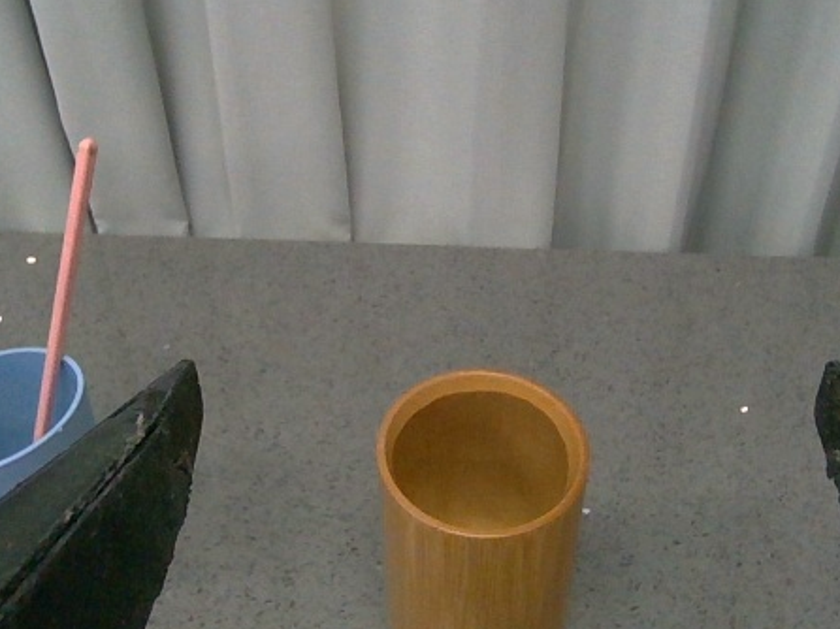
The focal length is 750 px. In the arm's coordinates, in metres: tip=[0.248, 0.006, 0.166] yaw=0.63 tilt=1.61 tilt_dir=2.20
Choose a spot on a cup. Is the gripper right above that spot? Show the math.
Cup: at (483, 456)
Where the gripper would land: below the picture
Gap right in the picture ~ 0.009 m
Gap up in the picture ~ 0.170 m
Picture right, in the arm's axes = (cos(yaw), sin(yaw)) = (cos(0.63), sin(0.63)) = (0.808, 0.589)
Picture up, in the arm's axes = (-sin(yaw), cos(yaw)) = (-0.589, 0.808)
Move = gap right * picture right + gap up * picture up = 0.009 * (0.808, 0.589) + 0.170 * (-0.589, 0.808) = (-0.093, 0.143) m
Target = tip + move = (0.248, 0.006) + (-0.093, 0.143) = (0.155, 0.149) m
Distance to move = sqrt((-0.093)**2 + 0.143**2) = 0.171 m
Lined up (within 0.02 m)? 0.171 >= 0.02, so no
